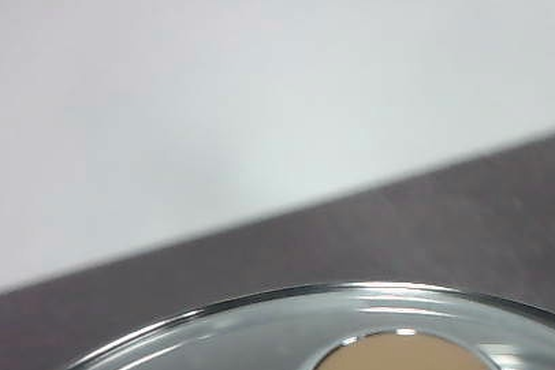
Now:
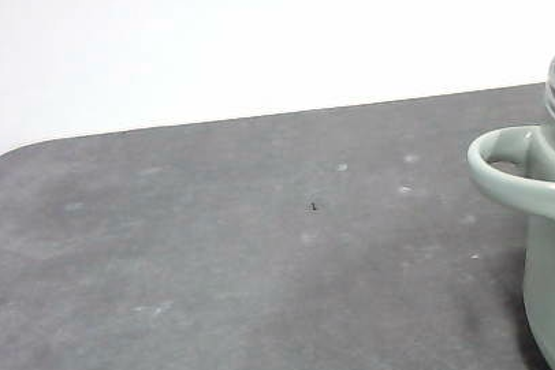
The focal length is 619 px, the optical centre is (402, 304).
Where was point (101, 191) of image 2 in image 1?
out of view
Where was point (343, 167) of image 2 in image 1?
out of view
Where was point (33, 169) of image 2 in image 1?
out of view
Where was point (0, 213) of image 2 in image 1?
out of view
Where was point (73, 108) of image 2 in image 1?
out of view
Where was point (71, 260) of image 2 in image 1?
out of view
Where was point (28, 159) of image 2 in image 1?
out of view
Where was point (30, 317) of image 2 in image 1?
out of view
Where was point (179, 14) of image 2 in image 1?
out of view
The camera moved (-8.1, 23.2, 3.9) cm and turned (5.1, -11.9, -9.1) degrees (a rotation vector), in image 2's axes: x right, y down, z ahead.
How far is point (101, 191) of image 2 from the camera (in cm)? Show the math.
In image 1: out of view, so can't triangulate
Depth by eye ≈ 57.4 cm
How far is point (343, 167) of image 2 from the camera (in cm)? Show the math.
In image 1: out of view, so can't triangulate
Depth by eye ≈ 57.7 cm
